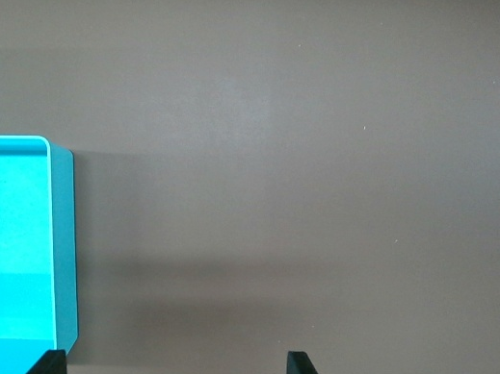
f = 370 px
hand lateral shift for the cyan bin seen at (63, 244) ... Left by 182 millimeters.
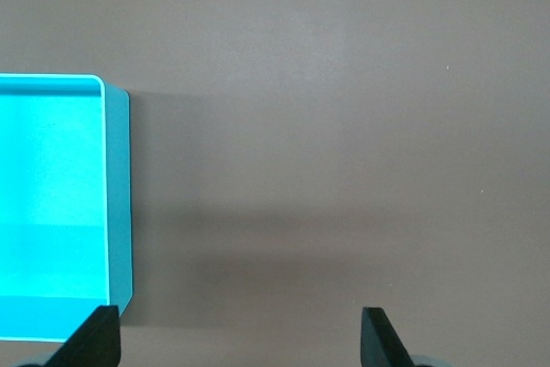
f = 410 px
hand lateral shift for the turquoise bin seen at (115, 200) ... Left by 180 millimeters.
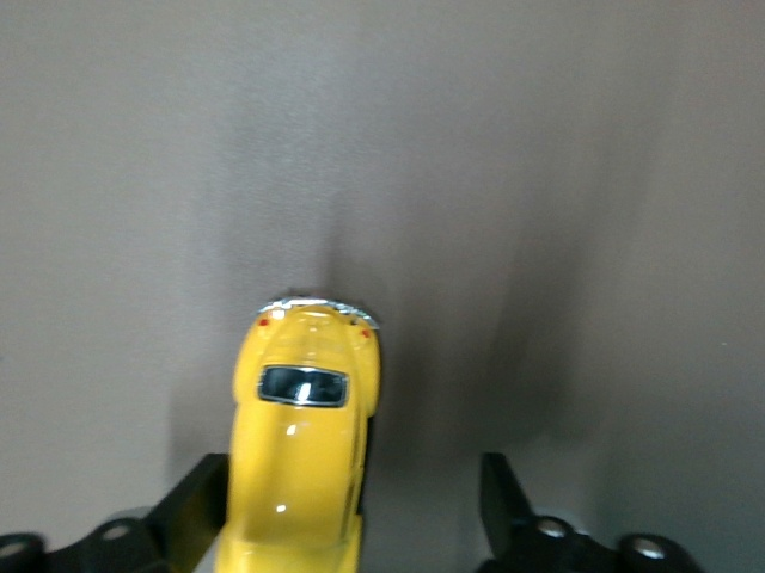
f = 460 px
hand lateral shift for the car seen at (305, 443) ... Left by 13 millimeters.
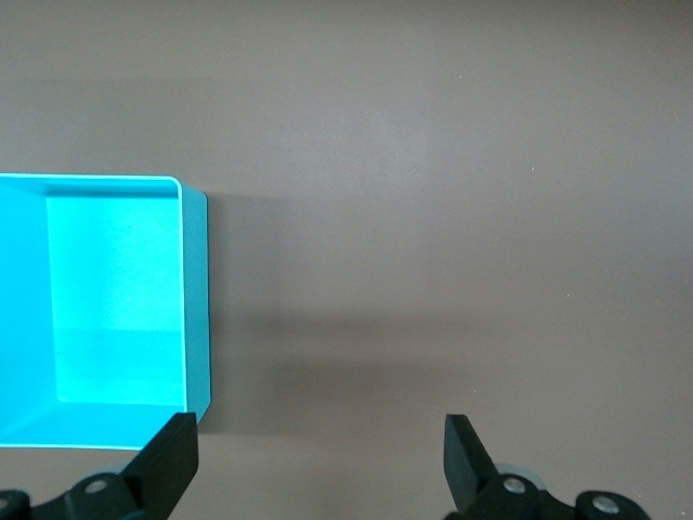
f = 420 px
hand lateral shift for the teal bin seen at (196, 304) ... Left by 180 millimeters.
